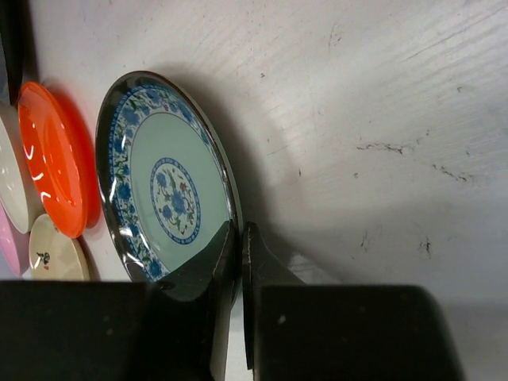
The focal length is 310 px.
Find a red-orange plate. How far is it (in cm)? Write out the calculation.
Position in the image: (57, 144)
Endpoints: (42, 86), (79, 235)
Size in the image = sqrt((79 - 42)^2 + (235 - 86)^2) = 154 px
Physical size: about 13.5 cm
Distance from the camera = focal length * physical size / size in the image = 310 * 13.5 / 154 = 27.2 cm
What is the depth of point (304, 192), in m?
0.12
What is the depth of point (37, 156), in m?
0.34
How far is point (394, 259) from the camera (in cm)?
10.5
